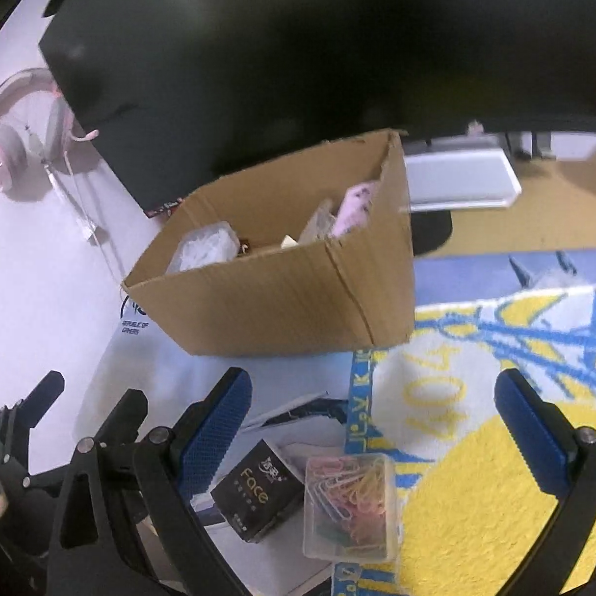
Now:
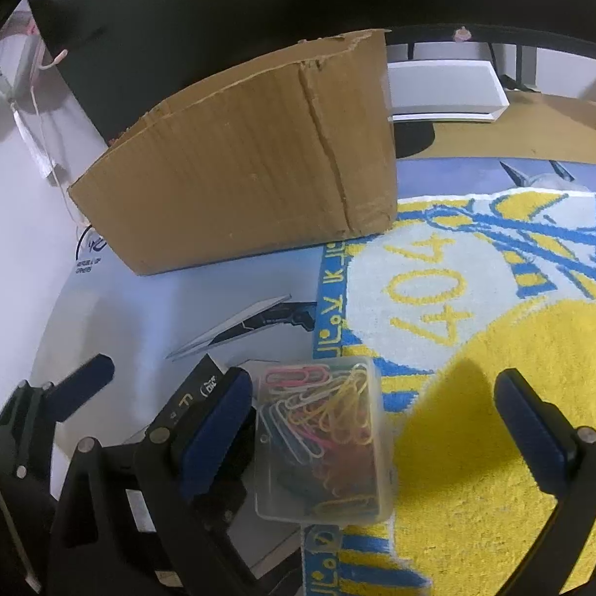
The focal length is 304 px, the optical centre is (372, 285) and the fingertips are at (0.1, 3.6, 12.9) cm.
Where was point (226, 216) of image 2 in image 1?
[271, 330]
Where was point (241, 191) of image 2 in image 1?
[283, 317]
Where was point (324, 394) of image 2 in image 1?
[353, 478]
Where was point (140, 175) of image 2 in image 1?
[192, 296]
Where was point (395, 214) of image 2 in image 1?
[412, 325]
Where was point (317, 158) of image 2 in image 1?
[344, 301]
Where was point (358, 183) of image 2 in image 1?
[378, 315]
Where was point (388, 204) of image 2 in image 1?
[404, 324]
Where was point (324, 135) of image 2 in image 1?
[349, 290]
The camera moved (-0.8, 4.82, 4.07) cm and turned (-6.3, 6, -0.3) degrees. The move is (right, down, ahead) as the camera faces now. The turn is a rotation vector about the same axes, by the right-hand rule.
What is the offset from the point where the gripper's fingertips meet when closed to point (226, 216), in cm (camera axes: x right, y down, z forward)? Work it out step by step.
Same point in image 1: (271, 330)
Lens distortion: too large to triangulate
Depth by eye ~ 15.3 cm
Right of the camera ~ -8.2 cm
Down from the camera ~ -3.9 cm
Offset = (right, down, depth) - fingertips = (-8.2, -3.9, 15.3) - (0.1, 3.6, 12.9) = (-8.3, -7.5, 2.4) cm
Is that point where the fingertips would close? no
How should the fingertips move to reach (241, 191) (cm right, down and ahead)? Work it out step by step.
Same point in image 1: (283, 317)
Lens distortion: too large to triangulate
Depth by eye ~ 13.9 cm
Right of the camera ~ -6.7 cm
Down from the camera ~ -4.8 cm
Offset = (right, down, depth) - fingertips = (-6.7, -4.8, 13.9) - (0.1, 3.6, 12.9) = (-6.8, -8.4, 1.0) cm
Is that point where the fingertips would close? no
